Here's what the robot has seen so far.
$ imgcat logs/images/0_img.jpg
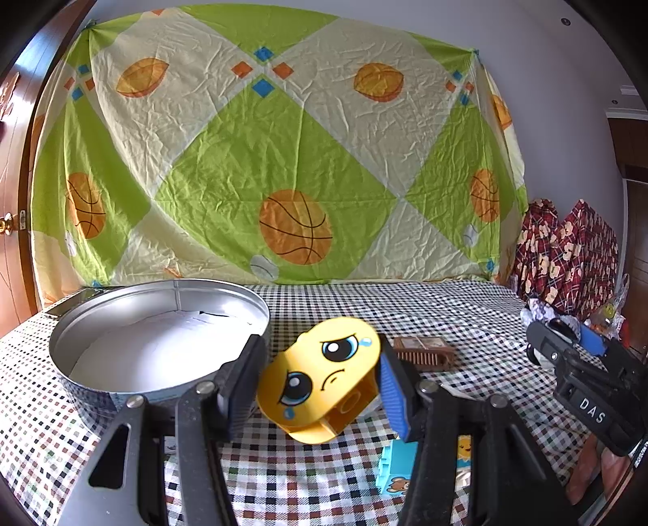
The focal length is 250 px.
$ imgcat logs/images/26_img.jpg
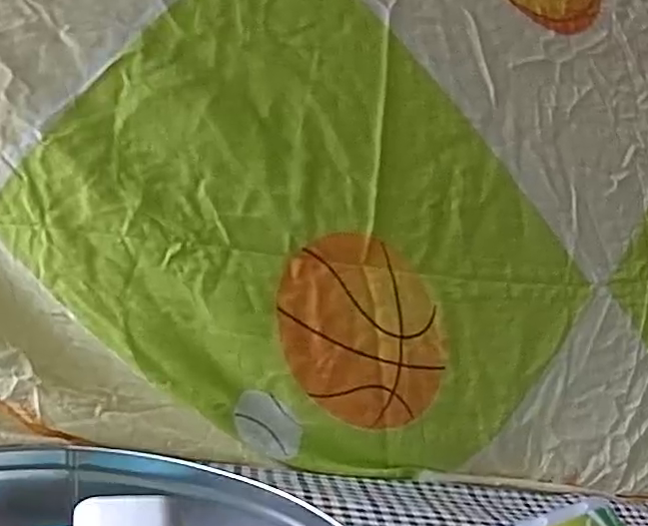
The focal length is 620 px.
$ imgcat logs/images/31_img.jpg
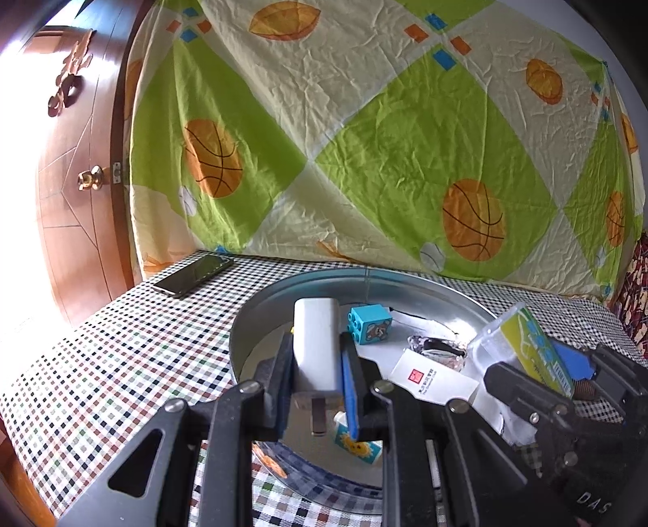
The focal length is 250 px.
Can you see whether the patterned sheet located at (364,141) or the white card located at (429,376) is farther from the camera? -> The patterned sheet
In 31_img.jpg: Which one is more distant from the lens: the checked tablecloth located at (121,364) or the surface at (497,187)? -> The surface at (497,187)
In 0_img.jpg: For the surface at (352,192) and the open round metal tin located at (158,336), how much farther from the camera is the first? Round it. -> ~22 centimetres
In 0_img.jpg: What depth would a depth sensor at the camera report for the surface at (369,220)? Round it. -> ~53 centimetres
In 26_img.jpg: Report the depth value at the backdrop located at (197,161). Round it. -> ~46 centimetres
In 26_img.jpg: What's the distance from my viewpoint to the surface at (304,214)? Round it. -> ~48 centimetres
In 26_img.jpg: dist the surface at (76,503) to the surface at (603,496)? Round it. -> ~53 centimetres
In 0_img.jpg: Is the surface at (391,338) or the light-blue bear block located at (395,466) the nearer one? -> The light-blue bear block located at (395,466)
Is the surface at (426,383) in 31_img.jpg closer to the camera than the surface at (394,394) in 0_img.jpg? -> Nope
